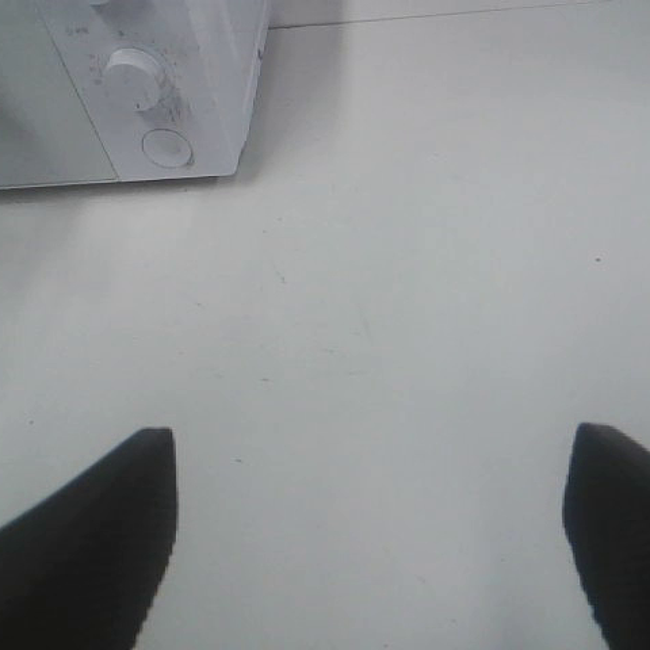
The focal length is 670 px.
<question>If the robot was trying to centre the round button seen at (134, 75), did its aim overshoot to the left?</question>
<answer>No</answer>
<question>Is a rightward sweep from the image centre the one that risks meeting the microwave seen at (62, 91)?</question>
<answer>No</answer>
